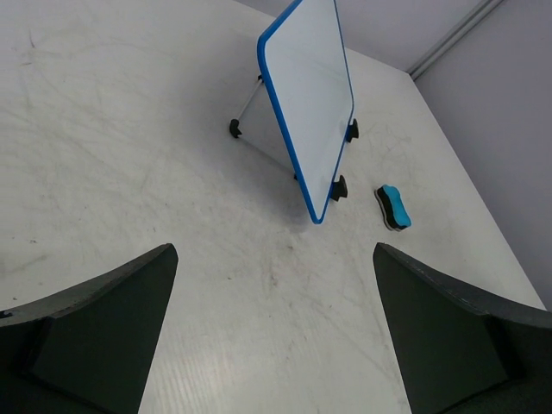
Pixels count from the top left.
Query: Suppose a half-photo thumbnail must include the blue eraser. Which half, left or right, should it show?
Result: right
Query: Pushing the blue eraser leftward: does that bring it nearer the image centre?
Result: yes
